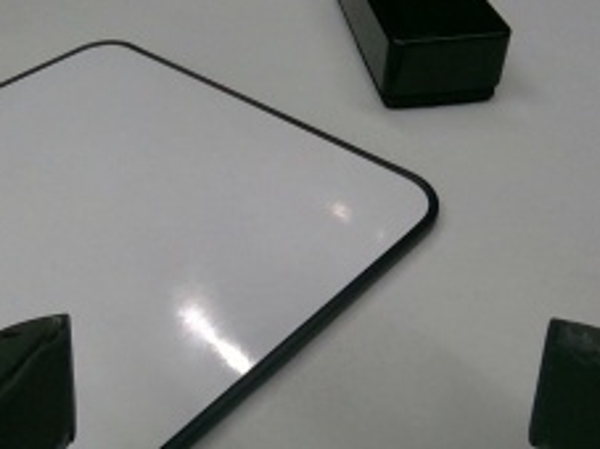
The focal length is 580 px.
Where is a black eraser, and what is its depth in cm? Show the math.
Position in the image: (429, 30)
Opposite edges: (358, 46), (506, 46)
Size in the image = 506 - 358 = 148 px
Physical size ≈ 6.3 cm
Depth = focal length · physical size / size in the image = 580 · 6.3 / 148 = 24.7 cm
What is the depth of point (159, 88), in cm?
25.9
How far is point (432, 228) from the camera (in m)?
0.19
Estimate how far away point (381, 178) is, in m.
0.21
